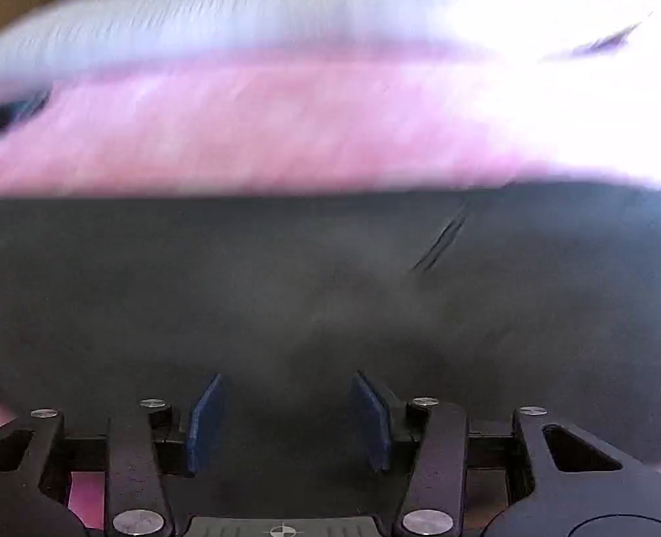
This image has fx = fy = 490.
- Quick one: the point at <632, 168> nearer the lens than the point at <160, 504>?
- no
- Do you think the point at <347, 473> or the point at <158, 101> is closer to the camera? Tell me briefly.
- The nearer one is the point at <347, 473>.
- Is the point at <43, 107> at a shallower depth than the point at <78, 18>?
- yes
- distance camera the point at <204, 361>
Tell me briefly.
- 0.198 metres or so.
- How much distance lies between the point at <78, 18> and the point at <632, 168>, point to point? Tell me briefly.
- Estimated: 0.915 metres.
